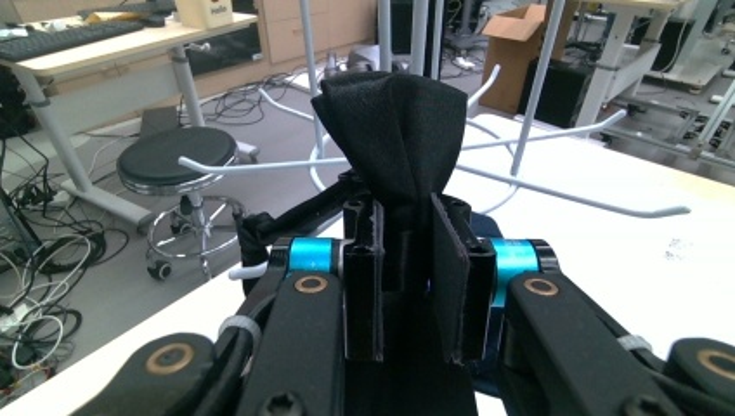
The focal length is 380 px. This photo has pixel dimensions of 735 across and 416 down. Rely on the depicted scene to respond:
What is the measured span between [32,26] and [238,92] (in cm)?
139.4

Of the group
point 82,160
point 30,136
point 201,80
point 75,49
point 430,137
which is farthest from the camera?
point 201,80

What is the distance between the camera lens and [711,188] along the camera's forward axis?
0.531m

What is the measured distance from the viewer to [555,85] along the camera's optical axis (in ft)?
6.468

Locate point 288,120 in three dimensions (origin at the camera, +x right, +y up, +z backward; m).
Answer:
(-0.463, 0.510, -2.197)

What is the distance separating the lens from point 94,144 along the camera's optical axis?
1.935 meters

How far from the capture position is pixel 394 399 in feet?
0.282

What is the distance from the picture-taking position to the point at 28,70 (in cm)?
94.0

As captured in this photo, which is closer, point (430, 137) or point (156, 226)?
point (430, 137)

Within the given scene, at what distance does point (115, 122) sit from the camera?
207.7cm

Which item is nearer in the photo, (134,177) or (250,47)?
(134,177)

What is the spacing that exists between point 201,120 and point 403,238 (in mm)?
1932

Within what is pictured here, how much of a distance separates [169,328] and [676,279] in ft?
1.678

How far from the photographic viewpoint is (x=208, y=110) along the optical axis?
7.555 feet

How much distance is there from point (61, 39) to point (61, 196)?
70.6cm

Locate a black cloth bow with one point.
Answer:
(399, 137)

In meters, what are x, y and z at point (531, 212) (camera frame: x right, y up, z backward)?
(0.208, -0.006, -0.477)

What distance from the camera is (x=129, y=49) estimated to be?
1.078m
